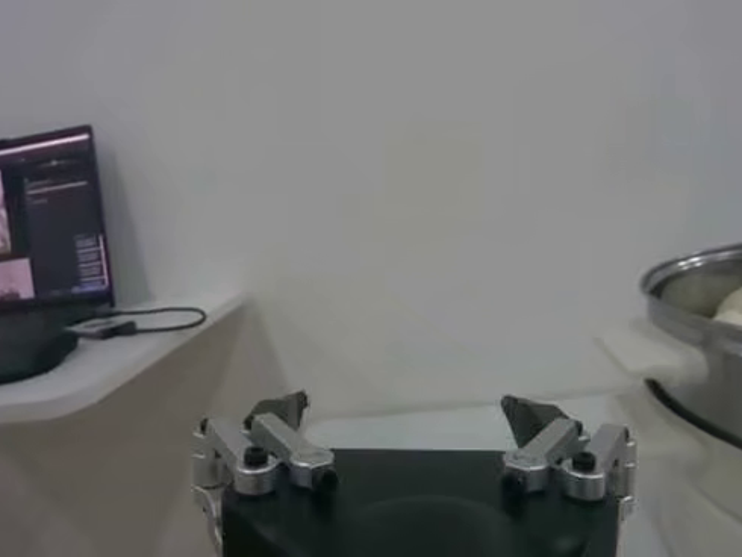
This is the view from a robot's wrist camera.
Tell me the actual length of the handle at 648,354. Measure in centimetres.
6.8
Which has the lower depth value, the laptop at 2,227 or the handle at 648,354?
handle
